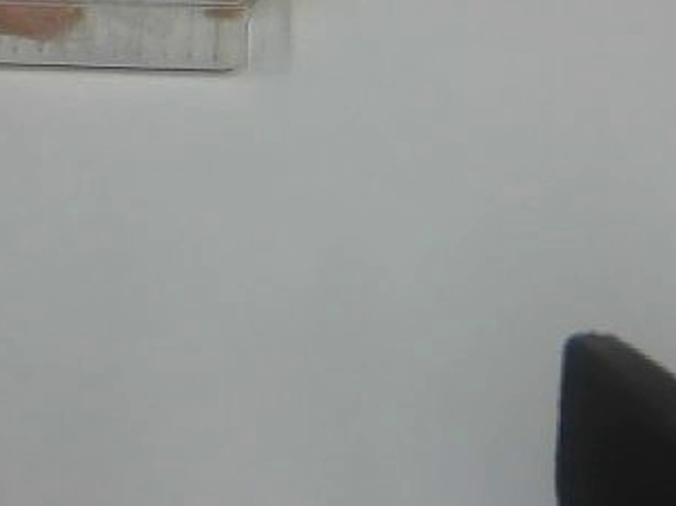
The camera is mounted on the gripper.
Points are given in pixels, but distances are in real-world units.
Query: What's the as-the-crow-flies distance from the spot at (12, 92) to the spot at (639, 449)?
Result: Around 39.1 cm, point to point.
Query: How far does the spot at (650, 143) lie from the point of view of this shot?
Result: Approximately 46.4 cm.
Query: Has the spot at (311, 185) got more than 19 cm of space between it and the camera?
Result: yes
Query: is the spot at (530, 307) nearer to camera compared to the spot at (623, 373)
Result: no
